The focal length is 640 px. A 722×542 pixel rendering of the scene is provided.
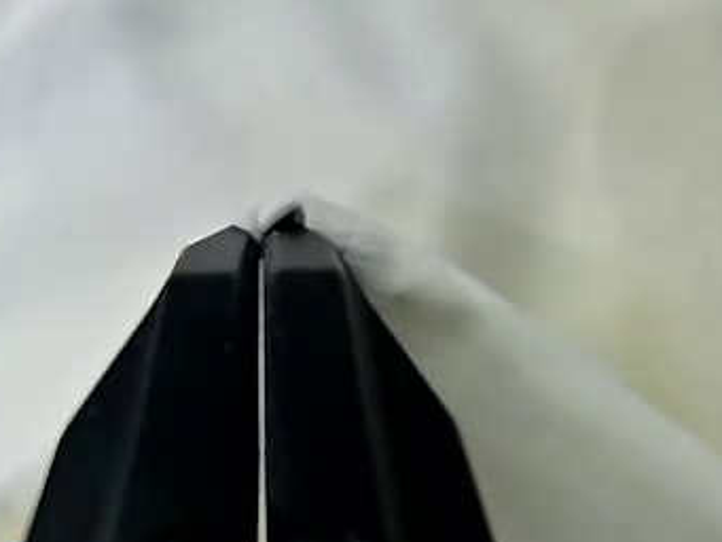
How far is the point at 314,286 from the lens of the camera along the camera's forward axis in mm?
75

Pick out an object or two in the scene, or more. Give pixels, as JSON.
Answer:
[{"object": "fabric", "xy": [278, 128]}]

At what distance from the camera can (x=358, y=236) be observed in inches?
4.79

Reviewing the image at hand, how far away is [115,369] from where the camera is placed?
67 mm

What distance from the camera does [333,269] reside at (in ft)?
0.256

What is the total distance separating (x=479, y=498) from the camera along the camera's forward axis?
60 mm

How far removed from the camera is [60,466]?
6.1 centimetres

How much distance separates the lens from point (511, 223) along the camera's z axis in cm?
11.8

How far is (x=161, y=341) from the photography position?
6.7cm
